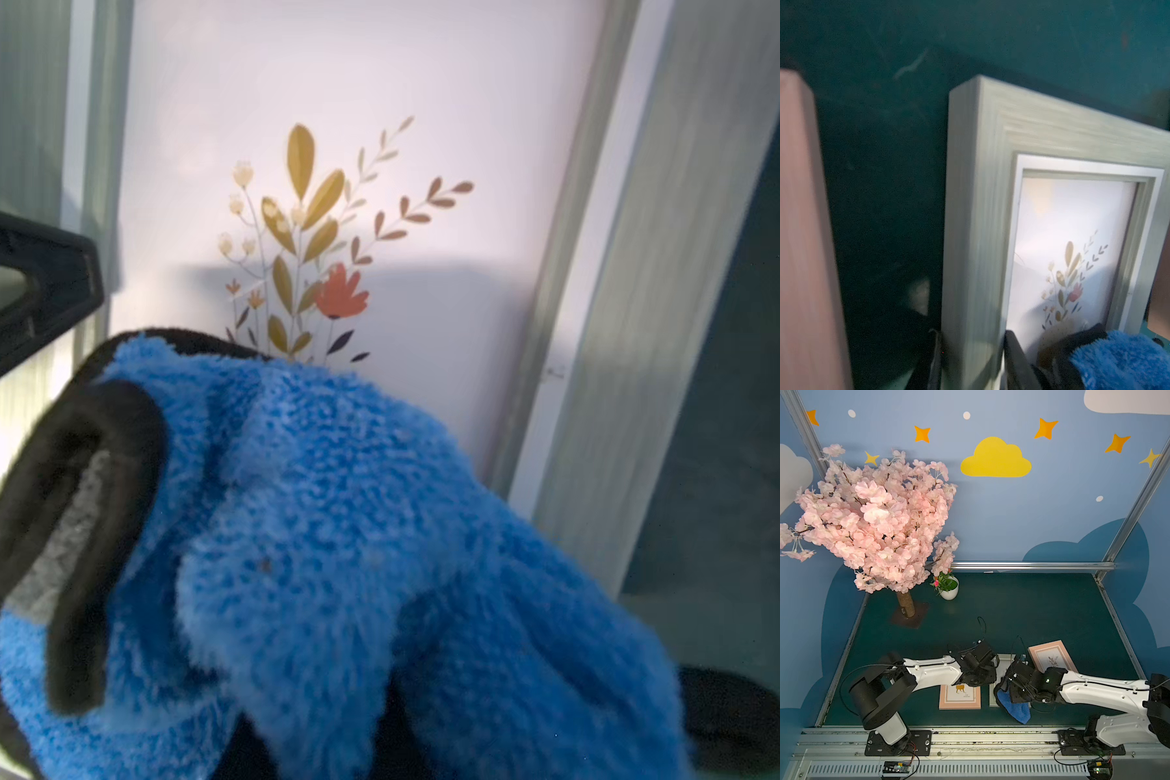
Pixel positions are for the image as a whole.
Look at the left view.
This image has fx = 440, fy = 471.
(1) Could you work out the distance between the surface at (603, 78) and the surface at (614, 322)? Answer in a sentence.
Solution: The segment joining the surface at (603, 78) and the surface at (614, 322) has a length of 4.5 cm.
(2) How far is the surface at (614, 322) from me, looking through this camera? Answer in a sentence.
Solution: The depth of the surface at (614, 322) is 10.4 cm.
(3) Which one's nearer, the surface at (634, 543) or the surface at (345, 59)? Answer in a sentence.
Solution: Of the surface at (634, 543) and the surface at (345, 59), nearest the camera position is the surface at (345, 59).
